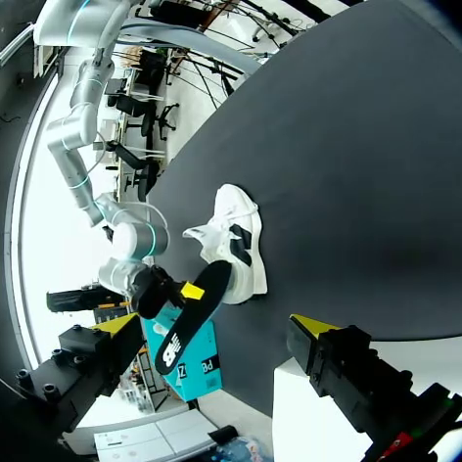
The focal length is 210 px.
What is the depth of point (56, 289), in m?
2.514
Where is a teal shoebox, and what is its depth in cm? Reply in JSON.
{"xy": [196, 376], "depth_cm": 58.9}
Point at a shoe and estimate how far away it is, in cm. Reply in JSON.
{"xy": [229, 239], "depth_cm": 45.0}
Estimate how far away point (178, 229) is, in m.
0.862
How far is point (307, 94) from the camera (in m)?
0.322
